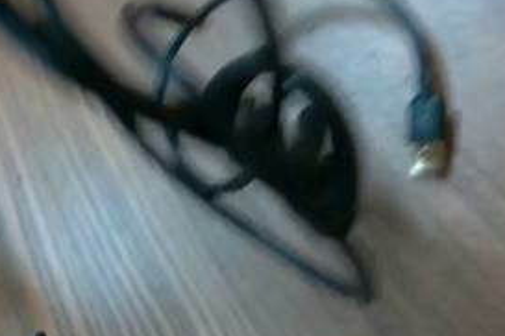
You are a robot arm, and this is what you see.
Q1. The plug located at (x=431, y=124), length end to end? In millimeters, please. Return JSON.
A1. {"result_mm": 37}

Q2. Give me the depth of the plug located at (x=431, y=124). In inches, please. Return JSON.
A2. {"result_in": 10.2}

